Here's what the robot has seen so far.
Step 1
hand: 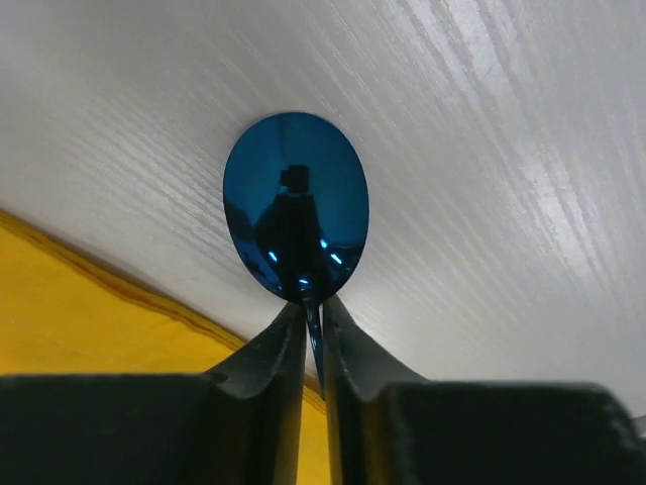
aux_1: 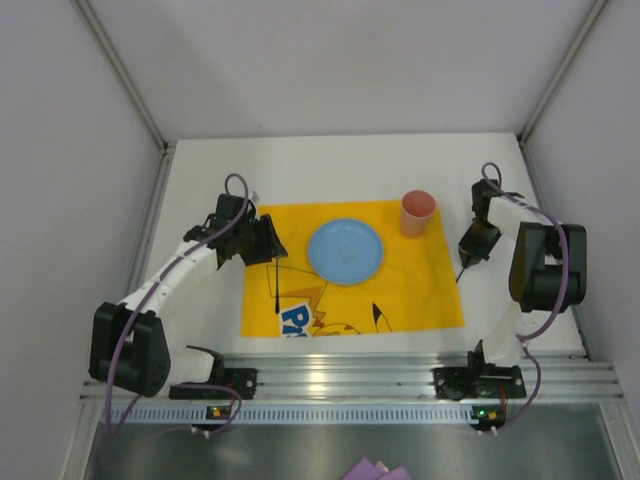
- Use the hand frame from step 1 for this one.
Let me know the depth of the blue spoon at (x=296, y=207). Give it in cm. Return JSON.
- {"result_cm": 11.2}
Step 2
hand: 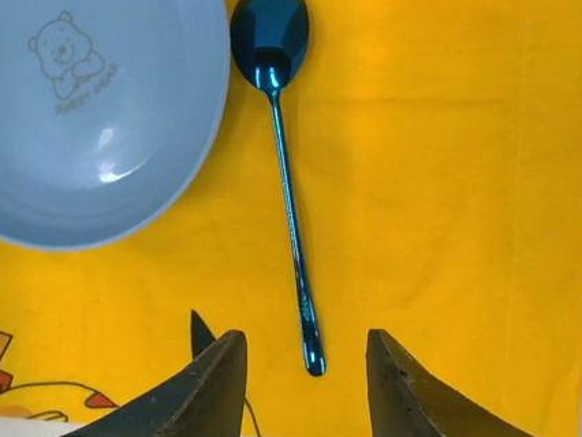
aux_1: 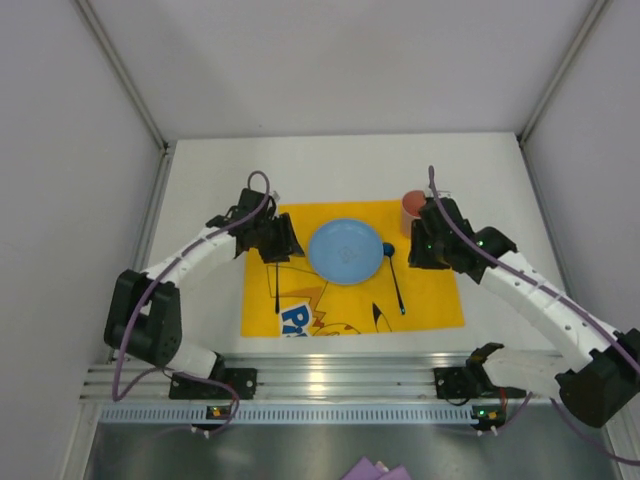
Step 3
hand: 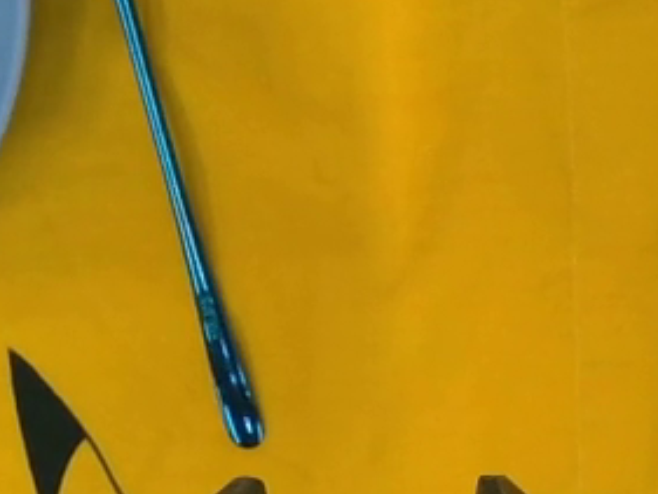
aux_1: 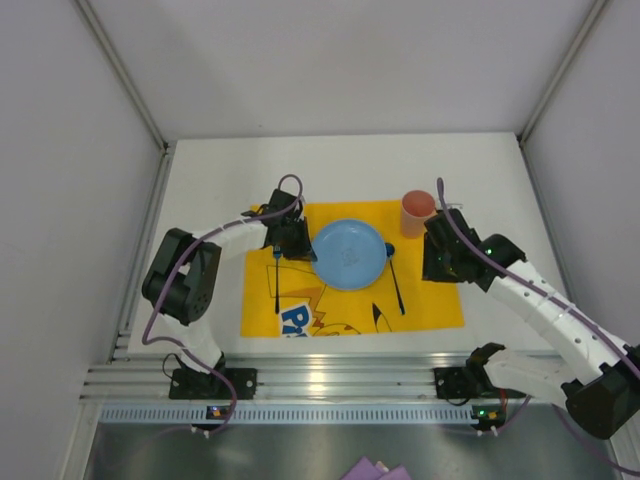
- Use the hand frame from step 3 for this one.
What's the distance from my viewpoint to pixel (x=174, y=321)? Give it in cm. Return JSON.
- {"result_cm": 28.6}
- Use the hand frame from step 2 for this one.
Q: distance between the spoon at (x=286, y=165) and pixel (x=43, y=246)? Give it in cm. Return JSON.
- {"result_cm": 13.7}
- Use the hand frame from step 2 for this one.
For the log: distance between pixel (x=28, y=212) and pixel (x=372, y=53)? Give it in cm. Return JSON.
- {"result_cm": 20.7}
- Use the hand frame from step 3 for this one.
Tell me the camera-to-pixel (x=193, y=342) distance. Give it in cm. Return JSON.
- {"result_cm": 28.7}
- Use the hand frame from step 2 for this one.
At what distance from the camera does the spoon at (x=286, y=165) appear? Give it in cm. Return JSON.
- {"result_cm": 28.0}
